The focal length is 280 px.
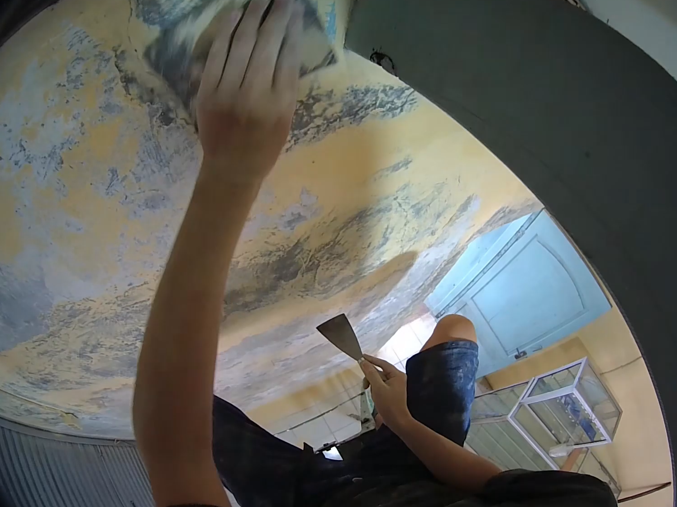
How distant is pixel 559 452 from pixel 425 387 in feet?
5.678

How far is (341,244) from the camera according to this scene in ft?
1.875

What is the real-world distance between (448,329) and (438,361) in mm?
78

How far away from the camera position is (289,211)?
1.361ft

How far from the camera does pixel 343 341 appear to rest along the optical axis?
54.8 centimetres

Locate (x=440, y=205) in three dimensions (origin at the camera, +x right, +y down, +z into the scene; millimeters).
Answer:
(245, -118, 640)

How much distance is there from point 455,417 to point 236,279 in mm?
487

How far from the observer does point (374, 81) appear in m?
0.285

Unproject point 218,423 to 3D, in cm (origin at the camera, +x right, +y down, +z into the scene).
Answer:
(-24.6, 33.7, 44.3)

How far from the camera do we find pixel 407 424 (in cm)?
39.7

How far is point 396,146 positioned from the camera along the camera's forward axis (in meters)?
0.405

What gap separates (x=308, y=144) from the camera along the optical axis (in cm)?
32.8

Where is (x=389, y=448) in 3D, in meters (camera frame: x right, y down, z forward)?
(0.102, 0.419, 0.483)

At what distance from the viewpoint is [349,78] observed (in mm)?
267

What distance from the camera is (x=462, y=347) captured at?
506 mm

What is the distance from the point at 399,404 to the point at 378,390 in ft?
0.158
